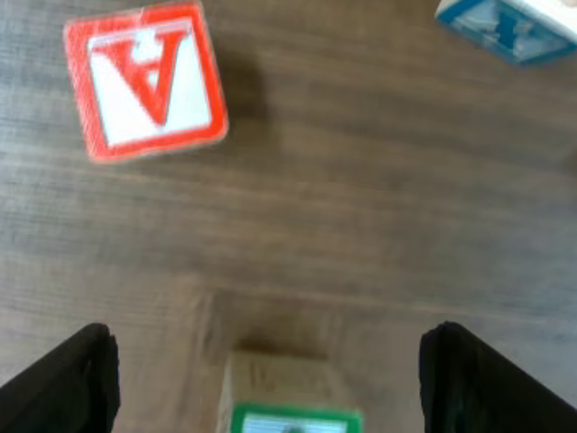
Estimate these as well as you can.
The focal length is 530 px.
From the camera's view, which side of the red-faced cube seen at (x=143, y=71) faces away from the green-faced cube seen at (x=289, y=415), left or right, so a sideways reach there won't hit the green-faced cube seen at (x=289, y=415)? left
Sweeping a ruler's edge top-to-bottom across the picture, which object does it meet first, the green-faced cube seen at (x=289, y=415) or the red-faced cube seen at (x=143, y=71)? the red-faced cube
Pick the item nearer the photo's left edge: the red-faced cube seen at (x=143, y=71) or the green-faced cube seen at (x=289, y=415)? the red-faced cube
